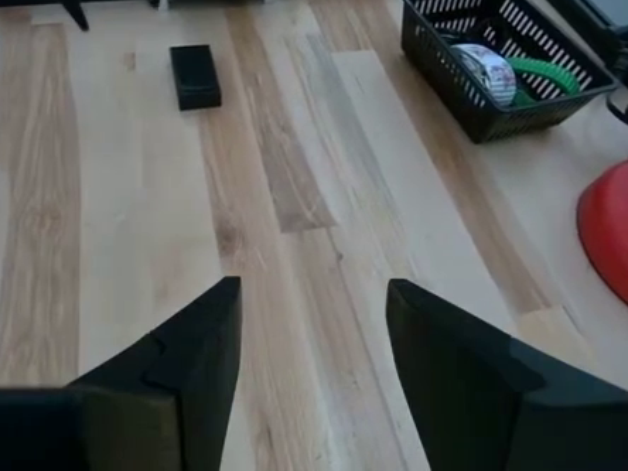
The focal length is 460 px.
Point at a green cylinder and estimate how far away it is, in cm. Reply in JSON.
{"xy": [546, 74], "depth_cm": 36.0}
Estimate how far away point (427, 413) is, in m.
0.084
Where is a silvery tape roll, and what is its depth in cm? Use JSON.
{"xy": [480, 72], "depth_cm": 34.4}
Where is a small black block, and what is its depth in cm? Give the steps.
Location: (195, 74)
Opposite edges: (174, 80), (215, 73)
Size in pixels = √((215 - 174)² + (80 - 73)²) = 42 px
Real size ≈ 3.4 cm
Depth = focal length · real size / size in pixels = 460 · 3.4 / 42 = 37.2 cm
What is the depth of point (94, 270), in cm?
28.8
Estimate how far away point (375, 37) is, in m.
0.443
